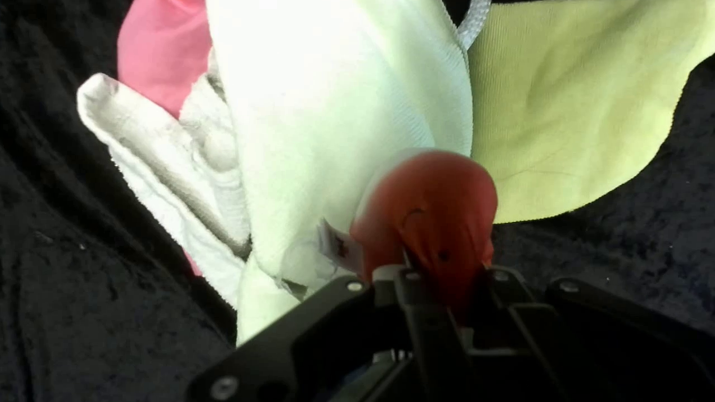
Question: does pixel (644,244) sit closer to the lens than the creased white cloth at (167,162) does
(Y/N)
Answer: N

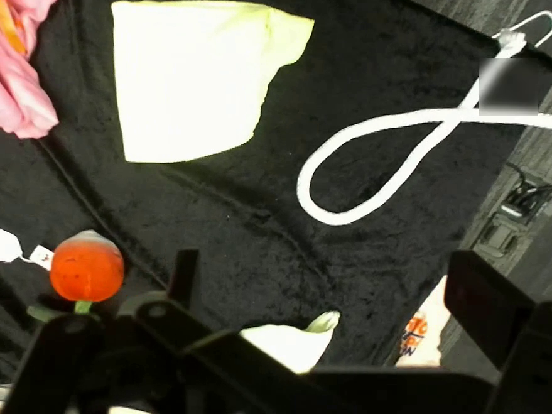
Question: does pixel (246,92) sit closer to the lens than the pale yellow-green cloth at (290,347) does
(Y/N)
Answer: Y

